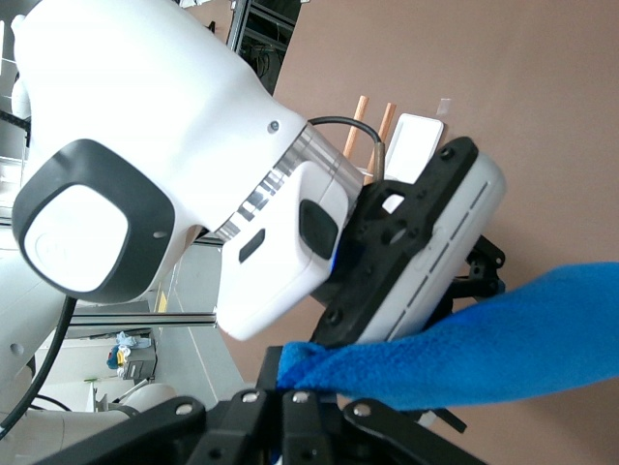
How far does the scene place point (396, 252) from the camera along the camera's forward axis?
16.9 centimetres

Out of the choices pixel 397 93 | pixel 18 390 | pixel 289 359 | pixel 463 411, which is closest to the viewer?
pixel 289 359

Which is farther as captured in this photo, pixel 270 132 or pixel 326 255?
pixel 270 132

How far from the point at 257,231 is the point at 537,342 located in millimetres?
136

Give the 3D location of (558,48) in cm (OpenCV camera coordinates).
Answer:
(33.6, -25.2, 50.5)

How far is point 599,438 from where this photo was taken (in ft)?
1.400

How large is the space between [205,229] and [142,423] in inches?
5.10

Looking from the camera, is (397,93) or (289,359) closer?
(289,359)

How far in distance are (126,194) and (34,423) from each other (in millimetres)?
372

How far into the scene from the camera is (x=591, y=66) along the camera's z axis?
0.470m

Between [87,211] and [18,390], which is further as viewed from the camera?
[18,390]

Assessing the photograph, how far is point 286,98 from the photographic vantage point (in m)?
1.128

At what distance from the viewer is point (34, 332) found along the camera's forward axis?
0.325 m

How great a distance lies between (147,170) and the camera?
0.587 feet

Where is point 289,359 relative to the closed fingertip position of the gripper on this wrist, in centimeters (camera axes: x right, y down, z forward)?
(0.2, -1.1, -1.8)

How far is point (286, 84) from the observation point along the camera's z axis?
1.137 meters

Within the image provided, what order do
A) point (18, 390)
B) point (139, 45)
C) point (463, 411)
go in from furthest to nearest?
point (463, 411) > point (18, 390) > point (139, 45)

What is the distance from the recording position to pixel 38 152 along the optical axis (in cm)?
18.2

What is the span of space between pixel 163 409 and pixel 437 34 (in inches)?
29.76

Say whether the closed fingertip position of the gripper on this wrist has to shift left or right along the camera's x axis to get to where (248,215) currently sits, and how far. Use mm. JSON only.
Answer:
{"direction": "left", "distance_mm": 21}

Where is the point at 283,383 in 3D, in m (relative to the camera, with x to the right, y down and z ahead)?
(-0.010, 0.053, 0.132)

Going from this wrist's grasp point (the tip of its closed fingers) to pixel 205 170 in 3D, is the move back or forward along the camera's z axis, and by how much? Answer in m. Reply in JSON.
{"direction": "forward", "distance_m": 0.019}

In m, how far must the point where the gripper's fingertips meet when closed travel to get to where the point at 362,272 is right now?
0.055

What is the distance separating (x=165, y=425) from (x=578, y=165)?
0.548 m

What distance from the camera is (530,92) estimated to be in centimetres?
53.0

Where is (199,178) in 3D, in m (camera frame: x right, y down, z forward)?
(-0.055, -0.027, 0.183)

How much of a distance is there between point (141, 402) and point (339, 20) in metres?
0.935
